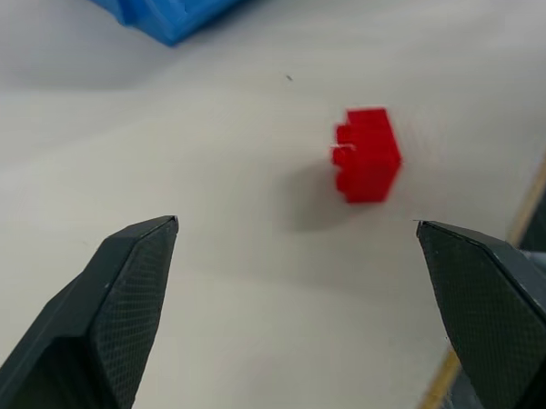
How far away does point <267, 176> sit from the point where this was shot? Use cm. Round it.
18 centimetres

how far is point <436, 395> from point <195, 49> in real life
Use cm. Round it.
23 centimetres

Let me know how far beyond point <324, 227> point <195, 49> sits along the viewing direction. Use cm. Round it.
8 centimetres

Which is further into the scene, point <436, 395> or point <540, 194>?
point <540, 194>

